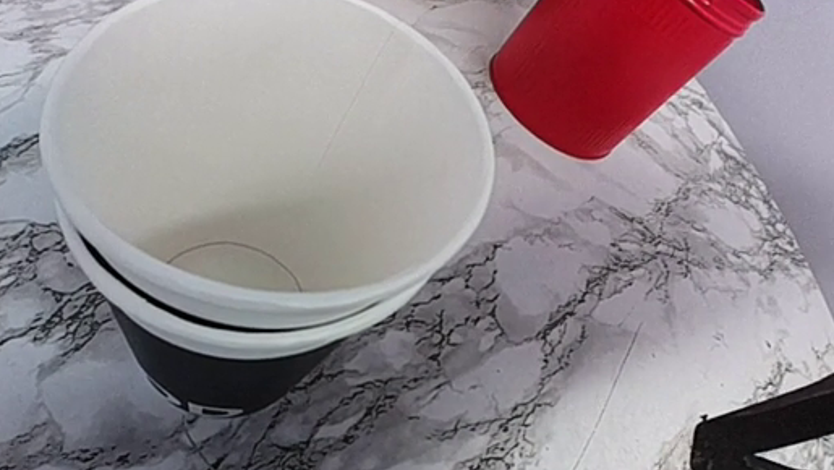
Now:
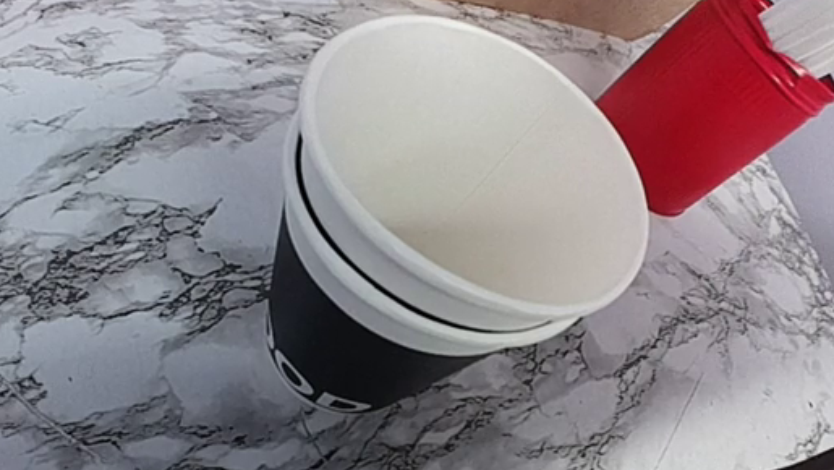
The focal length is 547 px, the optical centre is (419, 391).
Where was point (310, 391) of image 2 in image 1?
[178, 402]
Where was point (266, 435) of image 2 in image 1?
[149, 450]
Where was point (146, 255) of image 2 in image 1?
[17, 278]
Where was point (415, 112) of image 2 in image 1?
[226, 86]
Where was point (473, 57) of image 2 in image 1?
[279, 13]
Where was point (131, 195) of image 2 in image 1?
[0, 218]
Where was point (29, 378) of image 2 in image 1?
out of view
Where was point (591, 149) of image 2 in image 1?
[429, 93]
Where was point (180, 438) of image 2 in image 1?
[64, 465]
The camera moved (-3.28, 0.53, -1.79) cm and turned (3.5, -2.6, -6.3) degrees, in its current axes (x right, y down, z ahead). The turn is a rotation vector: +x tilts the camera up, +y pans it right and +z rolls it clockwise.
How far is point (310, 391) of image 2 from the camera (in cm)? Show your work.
In image 1: (178, 402)
Lens distortion: too large to triangulate
Depth by eye ≈ 18.4 cm
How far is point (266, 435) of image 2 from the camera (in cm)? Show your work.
In image 1: (149, 450)
Lens distortion: too large to triangulate
Depth by eye ≈ 19.9 cm
